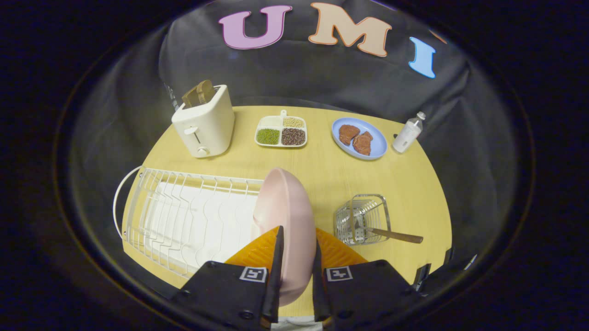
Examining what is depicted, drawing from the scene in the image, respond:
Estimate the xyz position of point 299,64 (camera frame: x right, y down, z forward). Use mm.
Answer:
(1, -534, 490)

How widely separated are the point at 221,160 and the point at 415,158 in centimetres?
69.7

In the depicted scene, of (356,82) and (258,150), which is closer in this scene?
(258,150)

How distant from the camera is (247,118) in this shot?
0.508 meters

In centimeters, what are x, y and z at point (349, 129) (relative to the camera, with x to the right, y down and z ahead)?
(17.4, -16.9, 48.7)

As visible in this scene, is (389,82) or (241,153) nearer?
(241,153)

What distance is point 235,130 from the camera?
45.9 centimetres

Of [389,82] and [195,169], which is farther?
[389,82]

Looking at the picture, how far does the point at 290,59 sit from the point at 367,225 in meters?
0.743

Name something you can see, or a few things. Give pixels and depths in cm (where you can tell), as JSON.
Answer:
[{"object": "small bottle", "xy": [407, 134], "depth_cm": 39.2}, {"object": "wire basket", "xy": [361, 219]}, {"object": "blue plate", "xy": [378, 145], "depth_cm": 46.2}, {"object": "pink plate", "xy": [285, 206]}, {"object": "white wire dish rack", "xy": [184, 221]}, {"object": "spoon", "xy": [391, 234], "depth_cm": 18.4}]

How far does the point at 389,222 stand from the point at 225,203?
13.08 inches

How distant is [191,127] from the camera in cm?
26.9

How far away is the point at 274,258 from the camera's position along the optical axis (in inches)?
3.32

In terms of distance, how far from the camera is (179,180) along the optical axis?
0.315 m

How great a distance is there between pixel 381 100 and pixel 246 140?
662mm

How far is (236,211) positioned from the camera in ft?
0.962

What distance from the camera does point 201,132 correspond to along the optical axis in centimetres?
29.2

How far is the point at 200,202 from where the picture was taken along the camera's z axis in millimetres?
290
